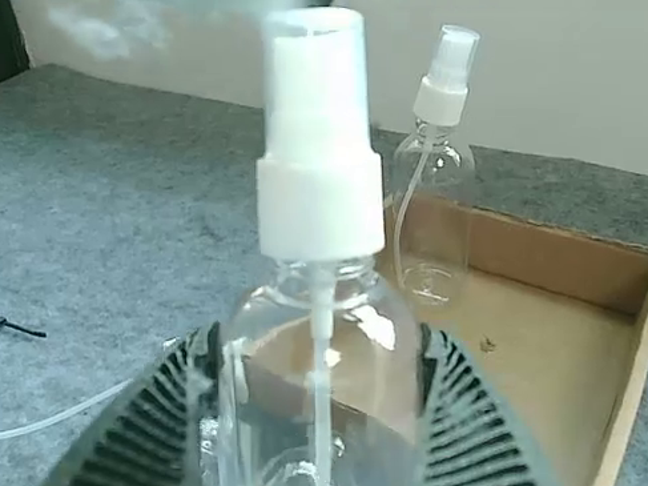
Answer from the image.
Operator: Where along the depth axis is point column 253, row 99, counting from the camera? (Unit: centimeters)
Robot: I'd estimate 58.4 centimeters.
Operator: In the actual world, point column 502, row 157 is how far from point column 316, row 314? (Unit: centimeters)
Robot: Approximately 39.8 centimeters.
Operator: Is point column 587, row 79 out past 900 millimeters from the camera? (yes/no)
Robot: no
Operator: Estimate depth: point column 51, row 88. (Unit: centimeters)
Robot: 65.9 centimeters.
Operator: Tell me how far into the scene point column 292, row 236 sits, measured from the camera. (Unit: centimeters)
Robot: The depth is 10.0 centimeters.
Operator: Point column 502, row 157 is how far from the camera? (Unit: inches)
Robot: It's roughly 18.4 inches from the lens.
